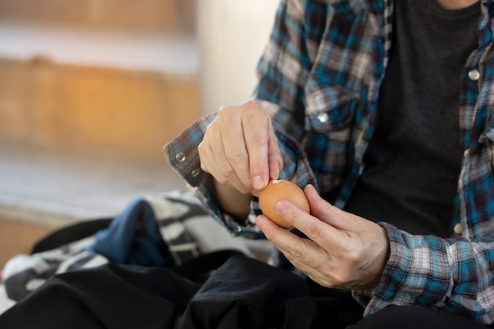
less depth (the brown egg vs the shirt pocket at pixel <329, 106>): the brown egg
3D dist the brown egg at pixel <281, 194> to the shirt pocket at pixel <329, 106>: 0.8 feet
